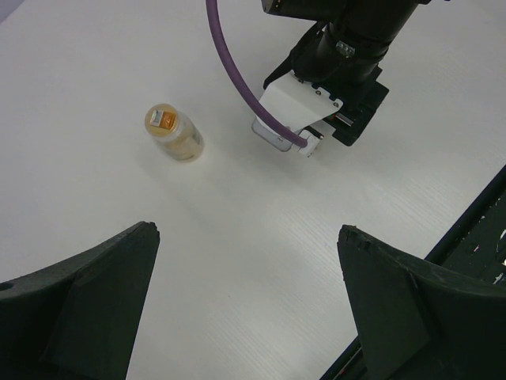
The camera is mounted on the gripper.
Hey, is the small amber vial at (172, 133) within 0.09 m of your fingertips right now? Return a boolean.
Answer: False
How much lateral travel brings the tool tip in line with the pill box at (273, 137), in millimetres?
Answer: 22 mm to the right to line up with the pill box at (273, 137).
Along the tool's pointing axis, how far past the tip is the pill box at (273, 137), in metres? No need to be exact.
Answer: Roughly 0.13 m.
